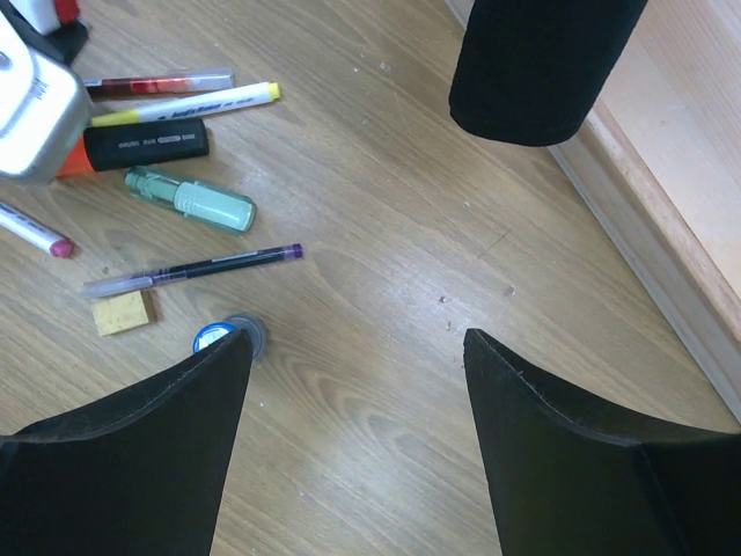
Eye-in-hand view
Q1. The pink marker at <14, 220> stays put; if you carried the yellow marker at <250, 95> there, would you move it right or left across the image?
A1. left

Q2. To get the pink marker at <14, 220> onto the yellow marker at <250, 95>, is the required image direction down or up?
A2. up

